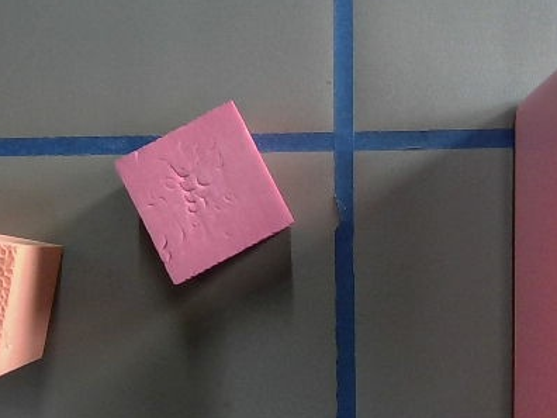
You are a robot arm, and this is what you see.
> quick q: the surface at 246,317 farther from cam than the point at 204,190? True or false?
True
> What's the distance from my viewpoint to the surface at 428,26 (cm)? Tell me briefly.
Somewhere near 35.0 cm.
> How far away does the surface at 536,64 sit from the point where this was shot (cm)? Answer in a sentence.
Its depth is about 35.0 cm.
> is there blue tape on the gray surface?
Yes, there is.
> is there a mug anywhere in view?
No, there's no mug in view.
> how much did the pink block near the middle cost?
Can't tell from the photo.
